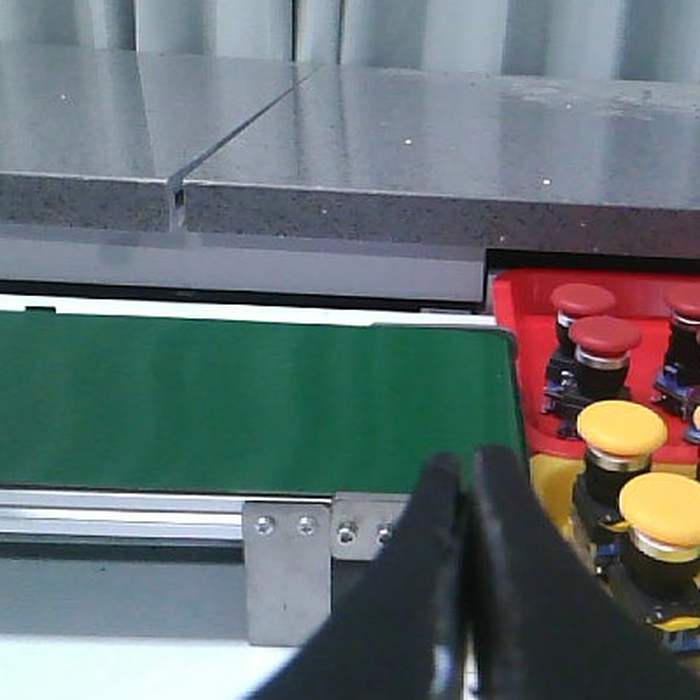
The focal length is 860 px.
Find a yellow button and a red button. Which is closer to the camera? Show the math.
Yellow button: pixel (665, 504), depth ≈ 31.9 cm
Red button: pixel (602, 336), depth ≈ 44.6 cm
Depths: 31.9 < 44.6
Answer: yellow button
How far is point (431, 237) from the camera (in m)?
0.62
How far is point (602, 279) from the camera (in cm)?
64.5
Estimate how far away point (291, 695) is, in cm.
6.4
